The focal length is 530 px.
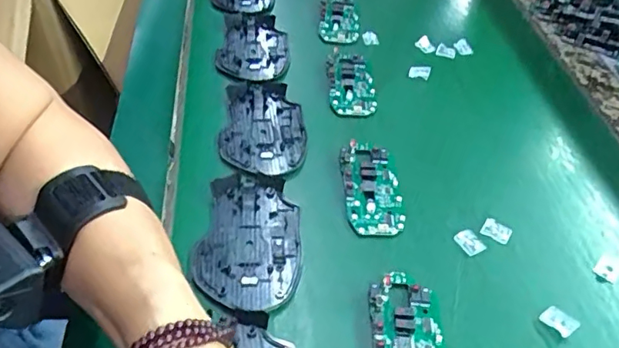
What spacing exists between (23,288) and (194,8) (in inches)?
15.61

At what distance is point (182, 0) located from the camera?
1.904 ft

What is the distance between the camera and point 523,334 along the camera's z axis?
353mm

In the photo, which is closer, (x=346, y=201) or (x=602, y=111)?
(x=346, y=201)

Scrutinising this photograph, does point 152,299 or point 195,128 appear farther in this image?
point 195,128

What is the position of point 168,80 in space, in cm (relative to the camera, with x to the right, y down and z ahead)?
(-13.3, -8.8, 49.9)

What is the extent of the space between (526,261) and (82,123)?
0.323m

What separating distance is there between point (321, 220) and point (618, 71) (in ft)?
1.193

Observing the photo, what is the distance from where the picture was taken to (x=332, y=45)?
1.766ft

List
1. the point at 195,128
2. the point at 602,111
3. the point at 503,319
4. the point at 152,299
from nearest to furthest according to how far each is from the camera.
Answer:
the point at 152,299, the point at 503,319, the point at 195,128, the point at 602,111

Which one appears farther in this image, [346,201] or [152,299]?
[346,201]

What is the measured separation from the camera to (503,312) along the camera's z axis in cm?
36.3

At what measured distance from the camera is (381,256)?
38.5 cm

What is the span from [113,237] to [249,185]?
0.521ft

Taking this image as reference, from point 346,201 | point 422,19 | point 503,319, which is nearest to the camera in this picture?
point 503,319

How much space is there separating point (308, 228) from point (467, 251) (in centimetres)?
12.0

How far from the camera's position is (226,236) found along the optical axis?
0.383 meters

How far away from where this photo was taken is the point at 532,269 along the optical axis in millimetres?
389

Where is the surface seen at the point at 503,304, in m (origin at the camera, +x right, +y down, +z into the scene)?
(0.134, 0.090, 0.367)

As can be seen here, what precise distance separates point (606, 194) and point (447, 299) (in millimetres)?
180

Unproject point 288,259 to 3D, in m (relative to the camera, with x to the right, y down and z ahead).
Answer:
(-0.015, 0.061, 0.373)

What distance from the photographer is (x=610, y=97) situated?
52.0cm

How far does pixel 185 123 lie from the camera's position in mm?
457
